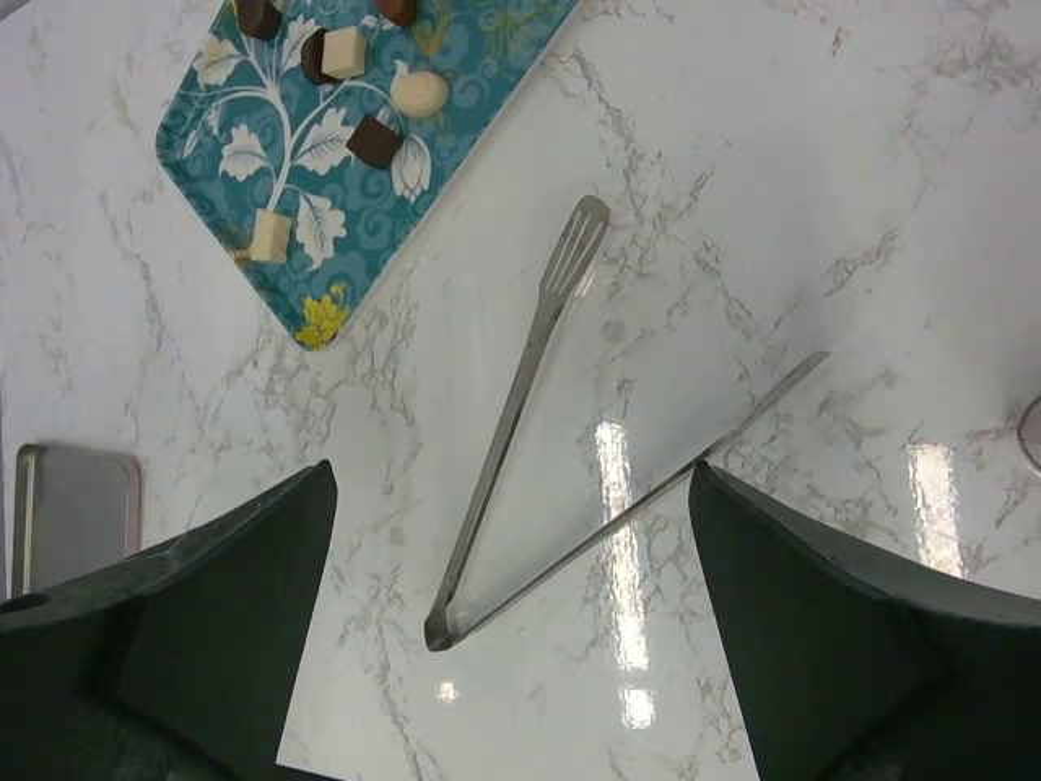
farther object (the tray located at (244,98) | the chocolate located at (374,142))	the tray
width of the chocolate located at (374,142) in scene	3 cm
